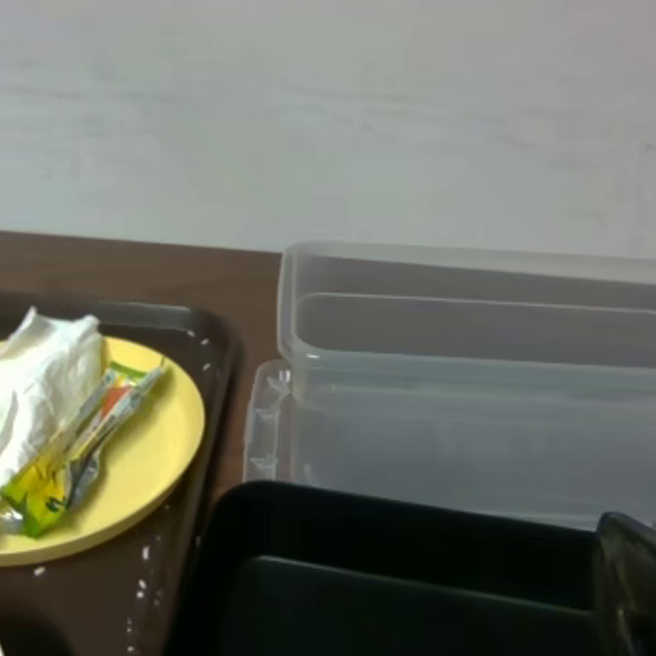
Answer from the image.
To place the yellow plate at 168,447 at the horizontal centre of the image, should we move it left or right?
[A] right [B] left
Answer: A
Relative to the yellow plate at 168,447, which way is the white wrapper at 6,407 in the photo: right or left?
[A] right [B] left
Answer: B
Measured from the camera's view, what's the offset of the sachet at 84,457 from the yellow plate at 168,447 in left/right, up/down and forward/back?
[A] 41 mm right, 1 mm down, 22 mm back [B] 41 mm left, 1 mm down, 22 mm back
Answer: B
